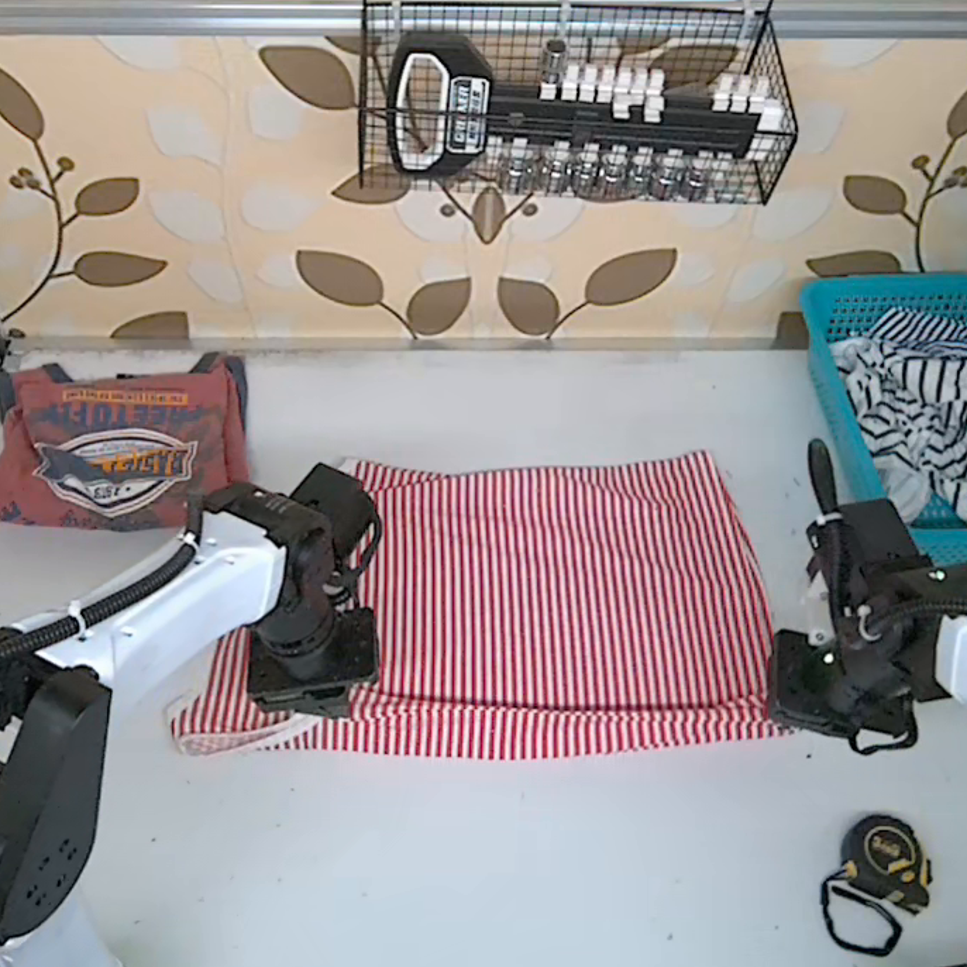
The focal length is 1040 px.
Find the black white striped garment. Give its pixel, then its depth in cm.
(952, 415), 109.0 cm
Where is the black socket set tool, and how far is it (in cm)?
(594, 128), 84.7 cm
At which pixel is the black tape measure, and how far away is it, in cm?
(883, 854), 83.0 cm
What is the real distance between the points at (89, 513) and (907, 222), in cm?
92.8
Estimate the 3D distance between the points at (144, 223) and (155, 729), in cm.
54.1
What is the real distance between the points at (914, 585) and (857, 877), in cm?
32.8
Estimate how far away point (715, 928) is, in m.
0.825
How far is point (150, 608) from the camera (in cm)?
55.1
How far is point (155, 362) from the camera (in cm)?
122.1
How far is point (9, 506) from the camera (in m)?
1.044
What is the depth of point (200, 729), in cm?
91.8
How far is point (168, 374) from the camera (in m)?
1.204
